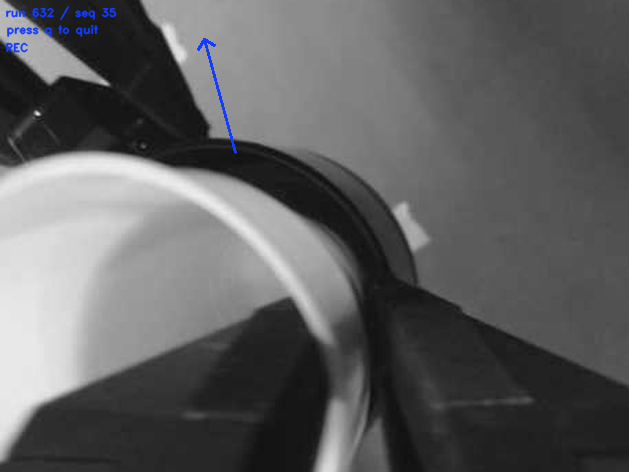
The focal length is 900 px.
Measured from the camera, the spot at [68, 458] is 8.6 centimetres away.
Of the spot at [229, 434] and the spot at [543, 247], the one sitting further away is the spot at [543, 247].
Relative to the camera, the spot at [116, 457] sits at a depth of 8.7 centimetres.
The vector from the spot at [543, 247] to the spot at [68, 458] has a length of 26.2 centimetres.
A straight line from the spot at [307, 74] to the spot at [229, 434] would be 28.0 centimetres long.
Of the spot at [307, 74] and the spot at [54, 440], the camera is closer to the spot at [54, 440].
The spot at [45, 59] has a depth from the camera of 40.1 centimetres.
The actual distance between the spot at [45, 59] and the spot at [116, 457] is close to 34.3 centimetres.
